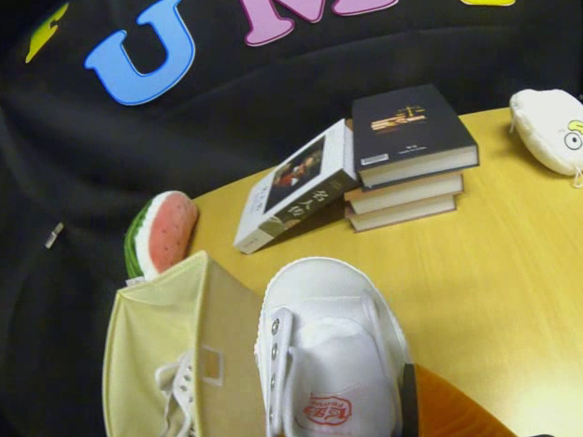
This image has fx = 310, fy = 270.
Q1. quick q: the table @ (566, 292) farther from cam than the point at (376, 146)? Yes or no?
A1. No

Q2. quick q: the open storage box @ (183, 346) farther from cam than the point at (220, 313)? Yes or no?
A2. Yes

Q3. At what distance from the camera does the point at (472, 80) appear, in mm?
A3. About 603 millimeters

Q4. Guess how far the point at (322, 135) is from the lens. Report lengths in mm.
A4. About 538 millimeters

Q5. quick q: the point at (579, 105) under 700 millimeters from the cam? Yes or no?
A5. Yes

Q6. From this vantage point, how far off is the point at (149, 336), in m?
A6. About 0.388 meters

